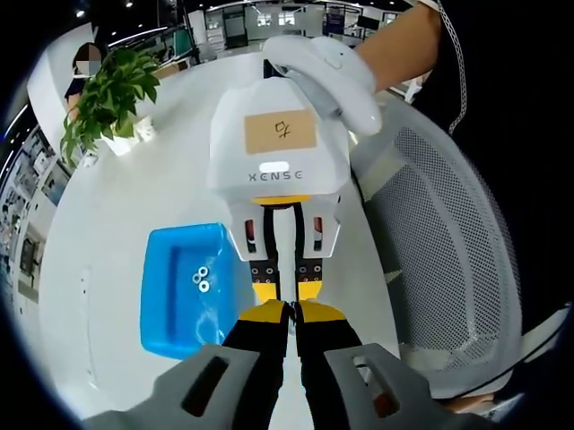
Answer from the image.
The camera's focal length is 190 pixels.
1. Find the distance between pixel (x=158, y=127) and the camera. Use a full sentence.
The depth at pixel (x=158, y=127) is 18.5 inches.
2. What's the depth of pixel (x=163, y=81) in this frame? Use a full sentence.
Along the camera's viewing axis, pixel (x=163, y=81) is 35.2 inches out.
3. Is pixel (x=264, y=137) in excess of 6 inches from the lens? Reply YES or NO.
NO
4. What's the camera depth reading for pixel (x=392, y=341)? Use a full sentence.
Pixel (x=392, y=341) has a depth from the camera of 7.2 inches.
